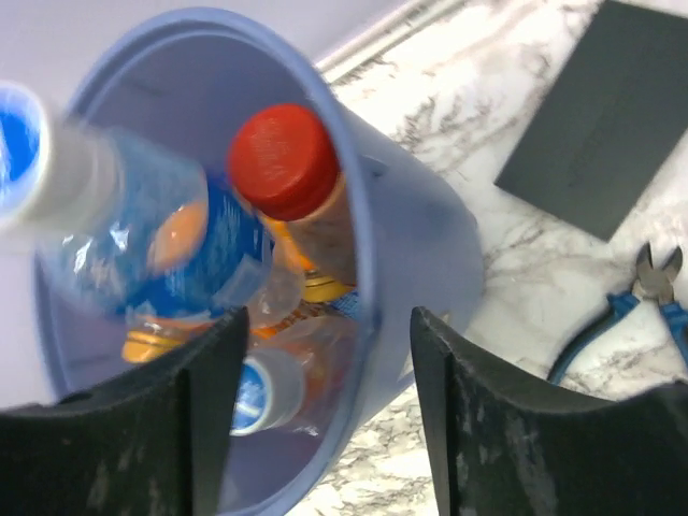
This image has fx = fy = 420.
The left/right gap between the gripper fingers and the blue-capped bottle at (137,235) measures 7.3 cm to the left.
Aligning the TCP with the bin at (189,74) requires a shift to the left.
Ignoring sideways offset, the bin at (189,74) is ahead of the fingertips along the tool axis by 14.8 cm.
